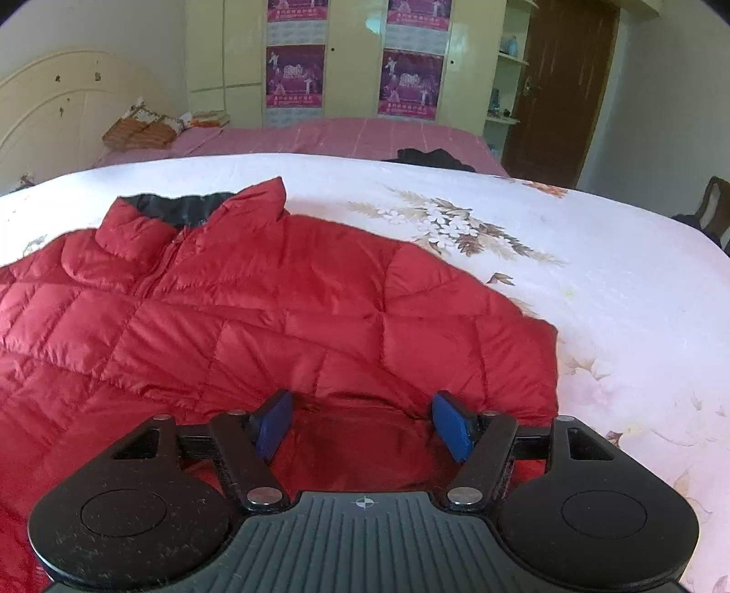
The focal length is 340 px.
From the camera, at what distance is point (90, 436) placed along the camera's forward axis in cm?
11.1

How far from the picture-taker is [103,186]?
13.64 inches

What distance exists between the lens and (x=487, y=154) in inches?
52.27

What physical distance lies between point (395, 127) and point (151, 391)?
1.702 meters

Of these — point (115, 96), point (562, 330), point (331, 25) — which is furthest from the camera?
point (331, 25)

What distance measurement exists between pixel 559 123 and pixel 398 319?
3087mm

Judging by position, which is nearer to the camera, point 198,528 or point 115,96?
point 198,528

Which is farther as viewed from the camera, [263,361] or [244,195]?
[244,195]

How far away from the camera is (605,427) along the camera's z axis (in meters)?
0.165

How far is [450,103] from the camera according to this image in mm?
1872

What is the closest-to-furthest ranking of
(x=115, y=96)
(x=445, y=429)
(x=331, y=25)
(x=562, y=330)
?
(x=445, y=429), (x=562, y=330), (x=115, y=96), (x=331, y=25)

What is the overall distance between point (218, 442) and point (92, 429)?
10.2 cm

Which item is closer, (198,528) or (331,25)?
(198,528)

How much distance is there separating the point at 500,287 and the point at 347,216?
15.3cm

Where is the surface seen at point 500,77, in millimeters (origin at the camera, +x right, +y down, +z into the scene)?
(1032, -1857, 2025)

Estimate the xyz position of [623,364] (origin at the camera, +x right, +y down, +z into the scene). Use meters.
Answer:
(0.192, 0.036, 0.201)

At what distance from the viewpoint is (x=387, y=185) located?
0.365 meters

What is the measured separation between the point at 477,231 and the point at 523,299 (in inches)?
3.90

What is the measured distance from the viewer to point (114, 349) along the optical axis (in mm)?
148

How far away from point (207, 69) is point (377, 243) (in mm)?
2357

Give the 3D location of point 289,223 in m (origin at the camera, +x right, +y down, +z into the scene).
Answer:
(-0.061, -0.073, 0.256)

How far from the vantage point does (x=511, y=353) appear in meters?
0.175

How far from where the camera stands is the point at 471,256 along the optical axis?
28.1 cm
